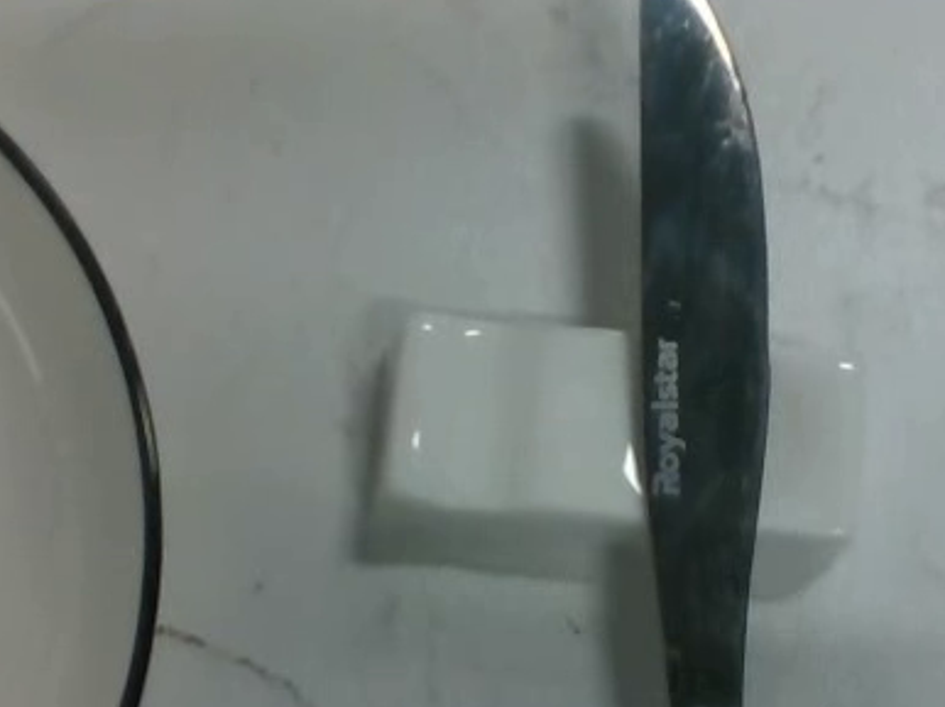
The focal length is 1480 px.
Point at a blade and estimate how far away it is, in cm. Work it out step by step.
Pixel: (703, 223)
Endpoints: (649, 511), (757, 511)
Size in pixels = 757 - 649 = 108 px
True size ≈ 1.5 cm
Distance from the camera = focal length * true size / size in pixels = 1480 * 1.5 / 108 = 20.6 cm
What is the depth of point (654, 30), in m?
0.22
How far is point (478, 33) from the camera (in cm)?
24.3
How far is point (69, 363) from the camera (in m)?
0.22
